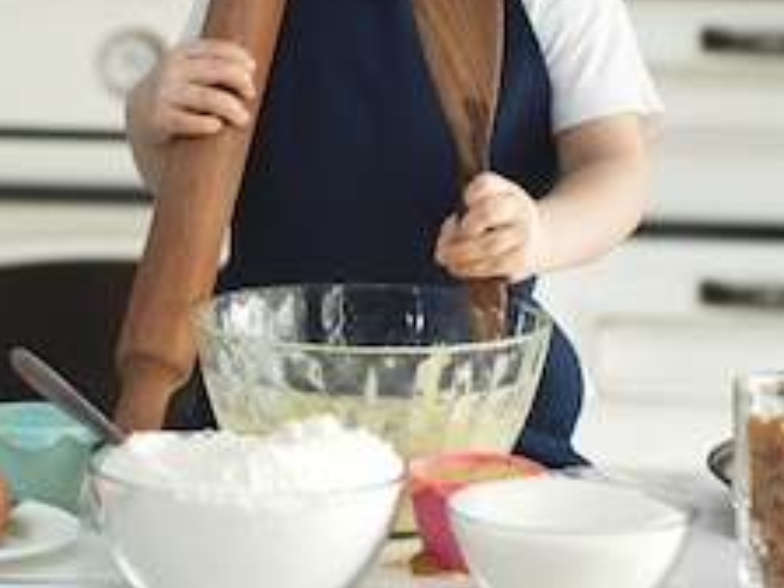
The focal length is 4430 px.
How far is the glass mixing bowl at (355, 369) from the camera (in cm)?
219.8
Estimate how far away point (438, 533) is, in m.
2.144
